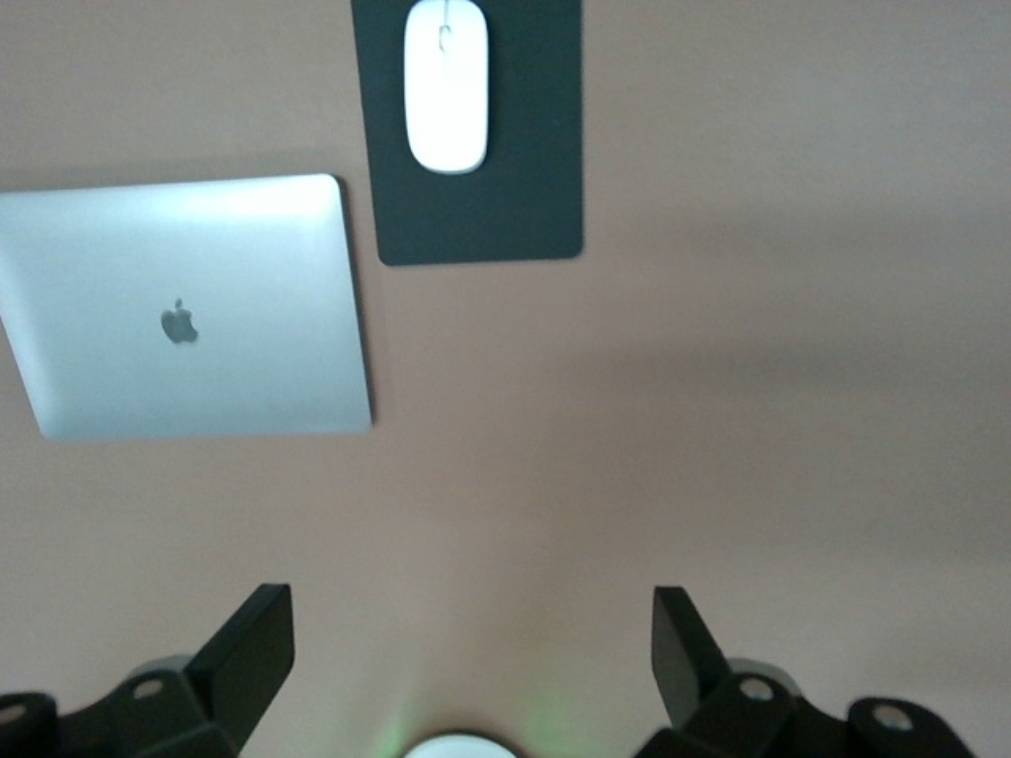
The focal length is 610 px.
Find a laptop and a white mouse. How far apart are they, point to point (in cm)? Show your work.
Laptop: at (169, 308), depth ≈ 50.4 cm
White mouse: at (447, 30), depth ≈ 42.0 cm
Offset in the image plane ≈ 30.0 cm
Depth offset = 50.4 - 42.0 = 8.4 cm
Distance = √(offset in the image plane² + depth offset²) = √(30.0² + 8.4²) = 31.2 cm
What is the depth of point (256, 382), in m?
0.524
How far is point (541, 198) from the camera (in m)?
0.472
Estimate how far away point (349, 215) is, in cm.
48.2
